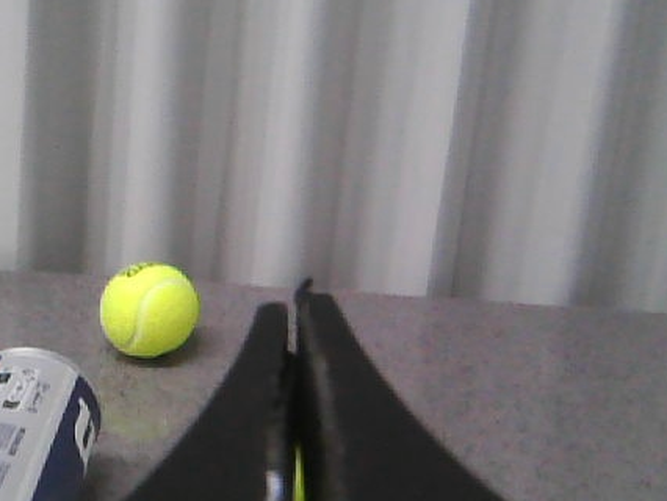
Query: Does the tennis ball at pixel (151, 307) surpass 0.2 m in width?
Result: Nope.
